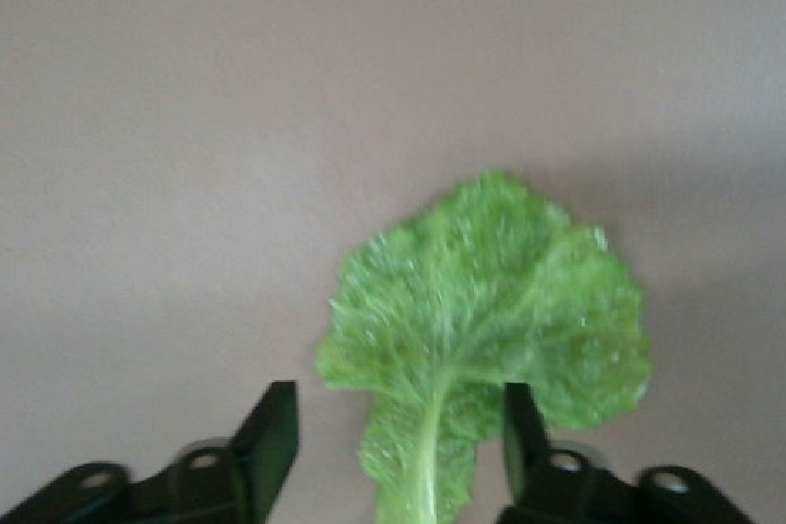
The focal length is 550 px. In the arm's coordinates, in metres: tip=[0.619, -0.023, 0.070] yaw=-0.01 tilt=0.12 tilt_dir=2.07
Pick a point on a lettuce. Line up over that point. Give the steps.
Lettuce: pixel (477, 348)
Where the gripper would land: (416, 374)
Error right in the picture ≈ 0.024 m
Error up in the picture ≈ 0.011 m
Picture right, in the arm's axes = (cos(yaw), sin(yaw)) = (cos(-0.01), sin(-0.01)) = (1.000, -0.010)
Picture up, in the arm's axes = (-sin(yaw), cos(yaw)) = (0.010, 1.000)
Move = error right * picture right + error up * picture up = 0.024 * (1.000, -0.010) + 0.011 * (0.010, 1.000) = (0.024, 0.011) m
New position = tip + move = (0.619, -0.023) + (0.024, 0.011) = (0.643, -0.012) m
Length of the move = sqrt(0.024^2 + 0.011^2) = 0.026 m
Lined up to begin with (within 0.02 m)? 0.026 >= 0.02, so no
